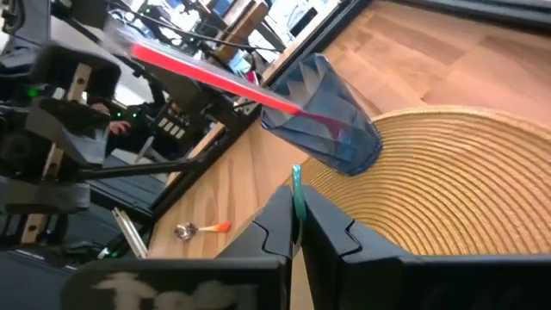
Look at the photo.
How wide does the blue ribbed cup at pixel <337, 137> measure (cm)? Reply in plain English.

The true width of the blue ribbed cup at pixel <337, 137> is 7.1 cm.

